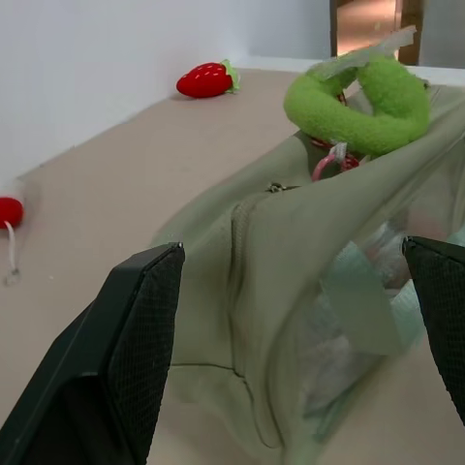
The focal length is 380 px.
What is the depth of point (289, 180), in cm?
20.3
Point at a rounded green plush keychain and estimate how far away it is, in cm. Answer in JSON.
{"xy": [397, 94], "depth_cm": 19.7}
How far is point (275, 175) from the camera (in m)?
0.20
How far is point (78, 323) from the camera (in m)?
0.07
